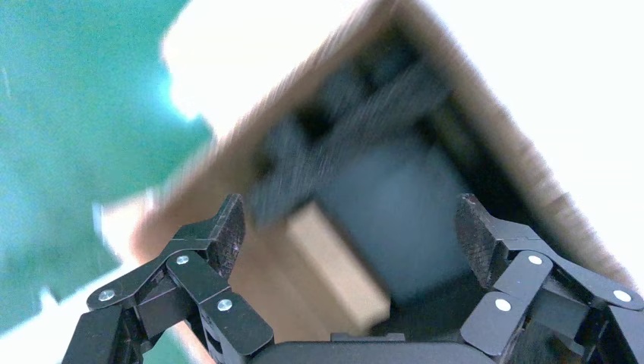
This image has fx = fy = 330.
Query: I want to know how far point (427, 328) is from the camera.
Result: About 390 mm.
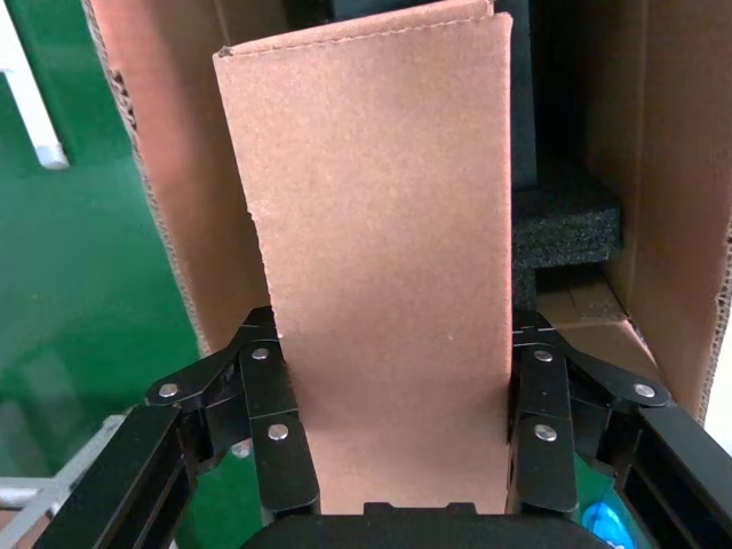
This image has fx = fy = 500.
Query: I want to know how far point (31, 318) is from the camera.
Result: About 1514 mm.
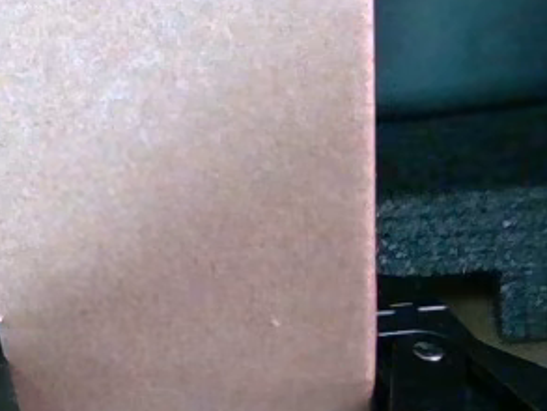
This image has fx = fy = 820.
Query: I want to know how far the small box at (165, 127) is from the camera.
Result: About 112 mm.
